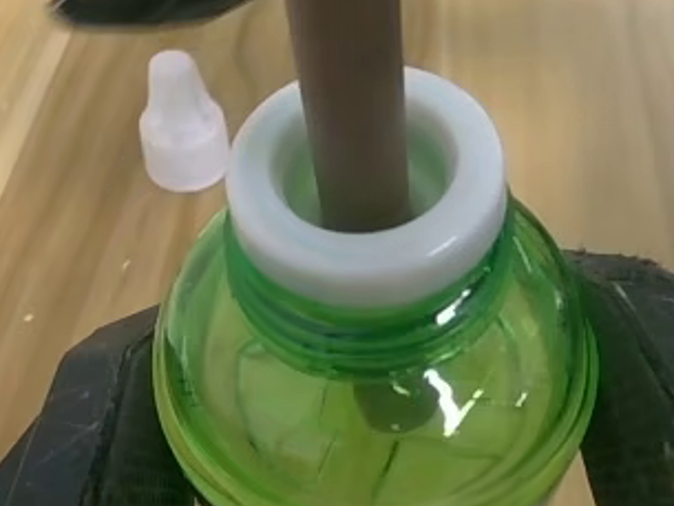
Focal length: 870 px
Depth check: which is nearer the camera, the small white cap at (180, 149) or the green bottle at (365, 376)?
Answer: The green bottle.
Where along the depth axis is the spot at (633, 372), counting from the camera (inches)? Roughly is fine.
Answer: 3 in.
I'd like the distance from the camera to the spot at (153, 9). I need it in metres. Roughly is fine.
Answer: 0.18 m.
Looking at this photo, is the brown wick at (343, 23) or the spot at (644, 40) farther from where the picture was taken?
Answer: The spot at (644, 40).
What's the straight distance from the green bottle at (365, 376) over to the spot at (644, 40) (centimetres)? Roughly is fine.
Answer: 32 cm.
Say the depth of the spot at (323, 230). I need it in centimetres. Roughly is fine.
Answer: 7 cm.
